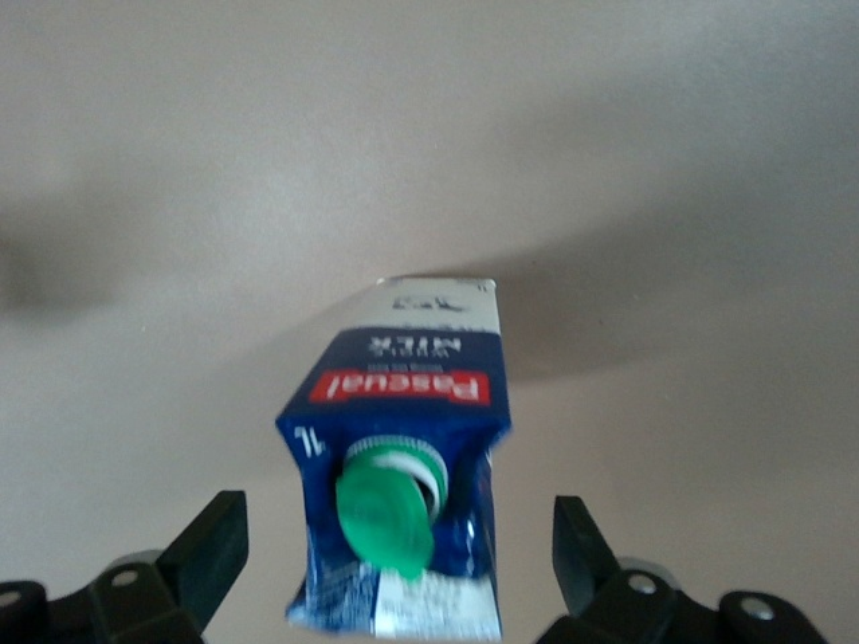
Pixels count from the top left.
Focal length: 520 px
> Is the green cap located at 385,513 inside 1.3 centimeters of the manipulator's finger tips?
no
